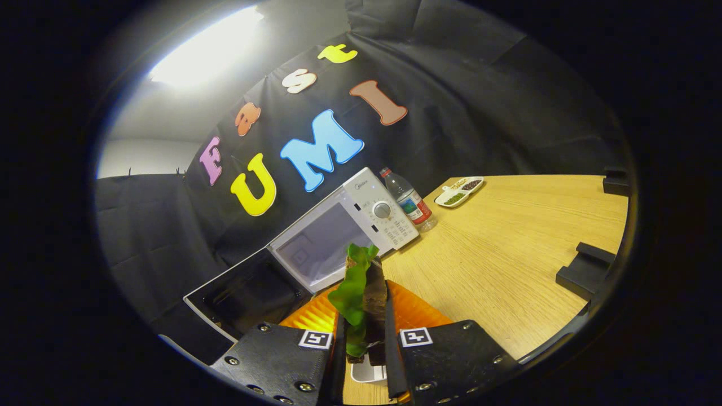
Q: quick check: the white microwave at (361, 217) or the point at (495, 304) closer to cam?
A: the point at (495, 304)
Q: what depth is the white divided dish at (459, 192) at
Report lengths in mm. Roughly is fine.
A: 527 mm
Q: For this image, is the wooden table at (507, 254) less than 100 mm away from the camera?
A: no
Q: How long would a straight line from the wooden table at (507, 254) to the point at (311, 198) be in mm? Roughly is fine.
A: 778 mm
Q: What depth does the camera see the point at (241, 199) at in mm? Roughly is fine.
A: 859 mm
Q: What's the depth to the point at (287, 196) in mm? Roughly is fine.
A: 830 mm
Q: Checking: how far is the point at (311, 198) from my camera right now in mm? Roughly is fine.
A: 820 mm
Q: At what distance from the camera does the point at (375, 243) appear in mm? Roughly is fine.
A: 492 mm
